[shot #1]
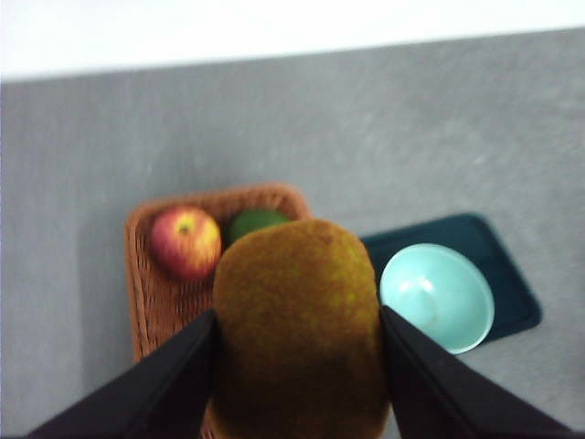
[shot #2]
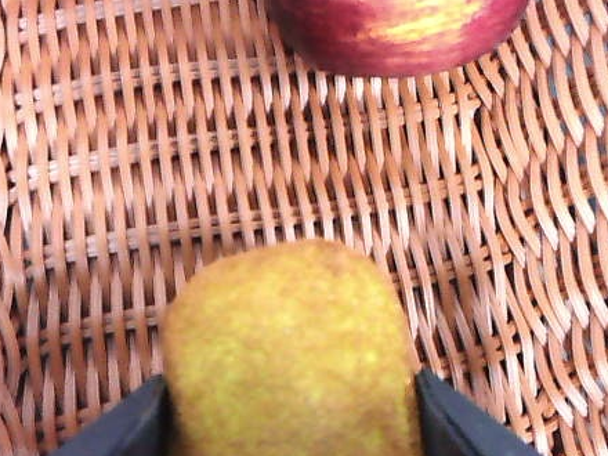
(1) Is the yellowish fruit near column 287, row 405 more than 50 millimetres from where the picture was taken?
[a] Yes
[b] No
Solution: a
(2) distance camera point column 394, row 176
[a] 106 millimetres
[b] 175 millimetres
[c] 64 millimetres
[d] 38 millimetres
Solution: b
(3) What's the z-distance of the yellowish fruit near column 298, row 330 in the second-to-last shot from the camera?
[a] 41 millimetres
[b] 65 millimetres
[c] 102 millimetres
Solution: c
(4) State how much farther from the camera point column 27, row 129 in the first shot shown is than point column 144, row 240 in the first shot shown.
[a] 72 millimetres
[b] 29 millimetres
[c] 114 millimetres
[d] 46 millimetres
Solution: c
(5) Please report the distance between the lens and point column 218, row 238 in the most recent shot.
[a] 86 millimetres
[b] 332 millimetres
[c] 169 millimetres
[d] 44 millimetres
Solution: c
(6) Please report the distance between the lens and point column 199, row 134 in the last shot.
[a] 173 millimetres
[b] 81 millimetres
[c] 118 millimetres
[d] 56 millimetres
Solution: a
